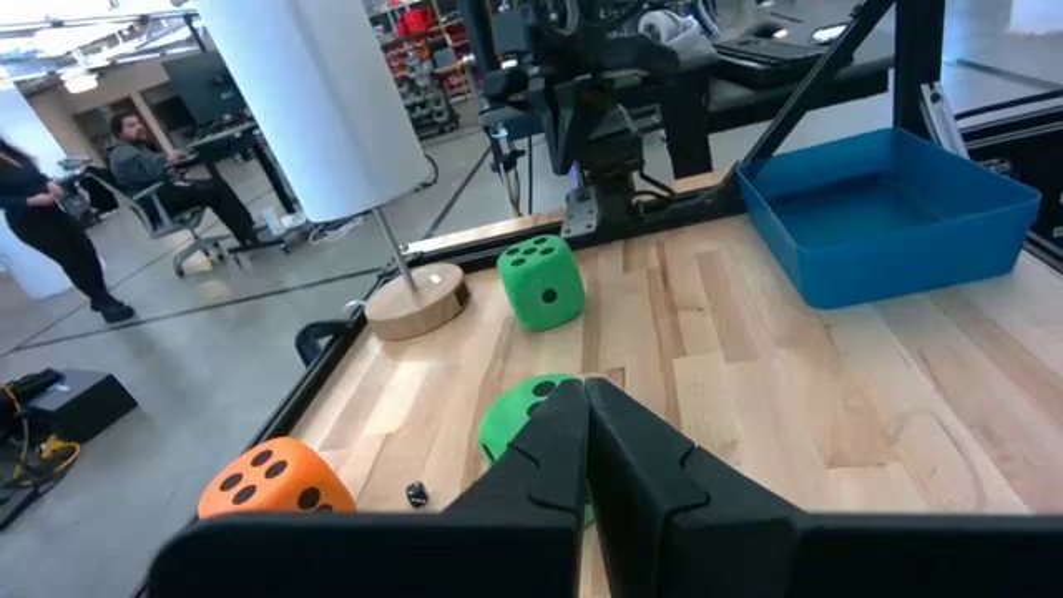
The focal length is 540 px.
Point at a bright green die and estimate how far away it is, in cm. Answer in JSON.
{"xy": [537, 263], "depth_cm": 56.5}
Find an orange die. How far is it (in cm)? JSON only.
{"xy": [278, 479], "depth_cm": 37.7}
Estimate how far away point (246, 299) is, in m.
3.742
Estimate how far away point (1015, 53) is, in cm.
297.1
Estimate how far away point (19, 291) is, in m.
5.328
